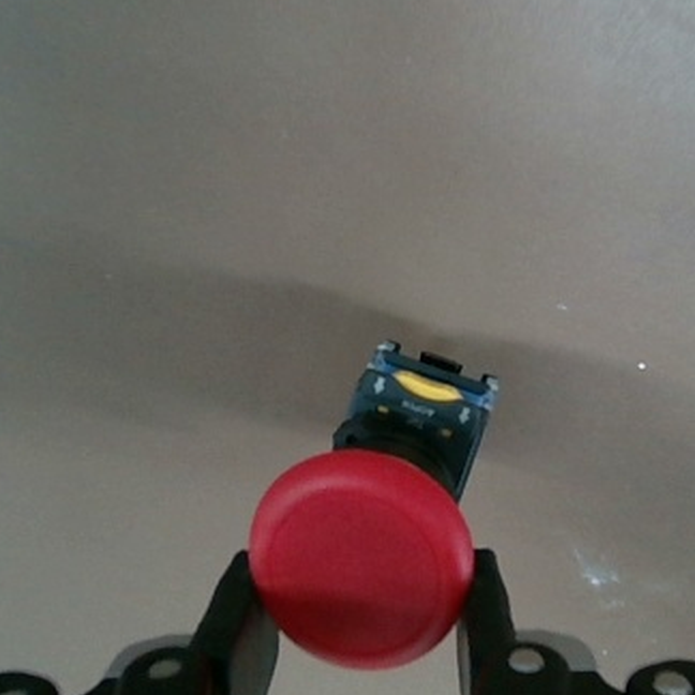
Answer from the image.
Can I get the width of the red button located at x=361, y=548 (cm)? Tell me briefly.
About 3.8 centimetres across.
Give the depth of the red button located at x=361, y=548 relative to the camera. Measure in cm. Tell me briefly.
13.9 centimetres, roughly.
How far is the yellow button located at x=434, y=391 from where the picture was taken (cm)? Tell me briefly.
Estimated at 17.6 centimetres.
